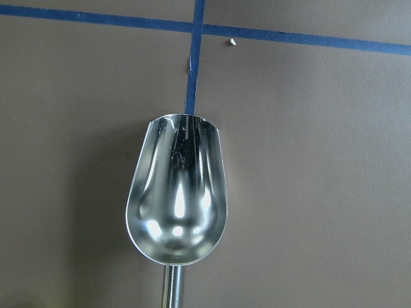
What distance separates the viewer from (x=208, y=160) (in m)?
0.30

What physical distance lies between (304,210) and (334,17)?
0.21m

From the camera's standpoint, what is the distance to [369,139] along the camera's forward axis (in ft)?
1.06

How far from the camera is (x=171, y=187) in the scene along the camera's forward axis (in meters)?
0.30

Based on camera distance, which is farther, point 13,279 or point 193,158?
point 13,279

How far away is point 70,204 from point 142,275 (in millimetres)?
112

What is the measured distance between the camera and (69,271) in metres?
0.33

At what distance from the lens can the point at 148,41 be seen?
12.20 inches

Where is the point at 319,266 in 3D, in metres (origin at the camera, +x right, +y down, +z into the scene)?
(0.128, 0.128, 0.335)

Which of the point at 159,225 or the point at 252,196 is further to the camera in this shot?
the point at 252,196

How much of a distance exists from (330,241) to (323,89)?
0.17 metres

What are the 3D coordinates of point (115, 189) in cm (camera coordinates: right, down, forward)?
(-9.9, 4.0, 32.4)

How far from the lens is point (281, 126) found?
1.049ft

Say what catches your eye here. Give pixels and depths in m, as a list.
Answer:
- metal scoop (176,193): 0.298 m

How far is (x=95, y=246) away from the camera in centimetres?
33.0

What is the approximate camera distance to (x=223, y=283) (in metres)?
0.34

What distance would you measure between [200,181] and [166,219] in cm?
5.0
